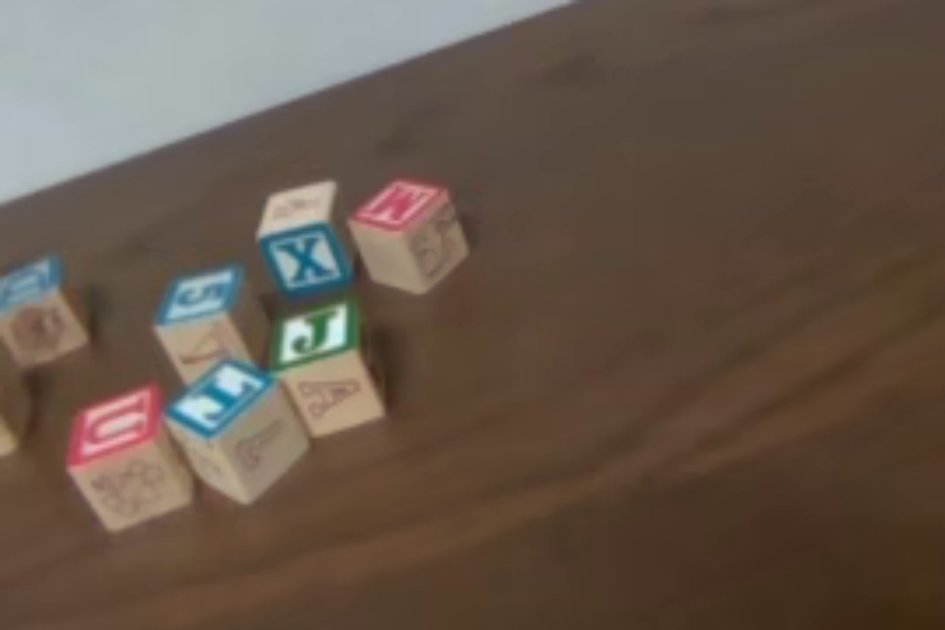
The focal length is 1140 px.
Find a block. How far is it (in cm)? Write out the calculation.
Position in the image: (239, 428)
Edges: (192, 385), (281, 474)
Apparent size = √((281 - 192)² + (474 - 385)²) = 126 px
True size ≈ 4.1 cm
Distance from the camera = focal length × true size / apparent size = 1140 × 4.1 / 126 = 37.1 cm
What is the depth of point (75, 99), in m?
0.606
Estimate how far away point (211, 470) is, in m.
0.365
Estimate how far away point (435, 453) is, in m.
0.358
